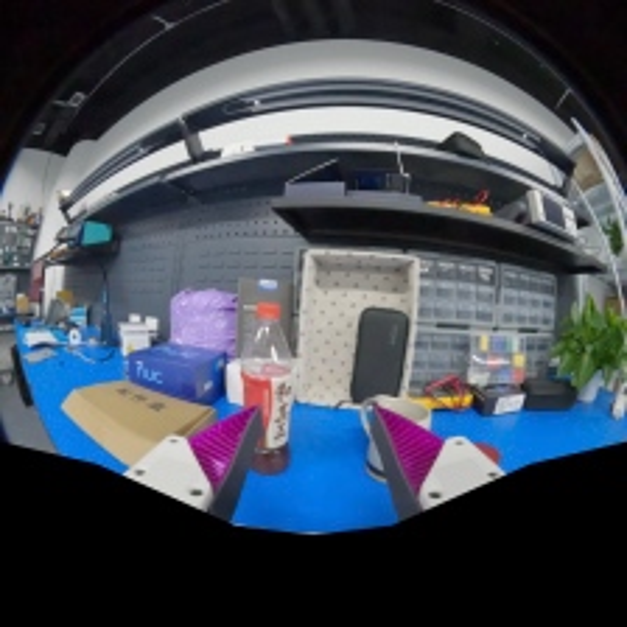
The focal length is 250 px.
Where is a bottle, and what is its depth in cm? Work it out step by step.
Pixel: (267, 356)
Edge pixels: (244, 389), (292, 389)
Size in the image = 292 - 244 = 48 px
Actual size ~ 5.4 cm
Distance from the camera = focal length * actual size / size in the image = 250 * 5.4 / 48 = 28.1 cm
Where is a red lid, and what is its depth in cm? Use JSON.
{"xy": [264, 309], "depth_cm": 27.5}
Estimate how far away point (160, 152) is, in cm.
80.8
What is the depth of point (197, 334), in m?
0.599
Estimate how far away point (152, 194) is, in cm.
81.2
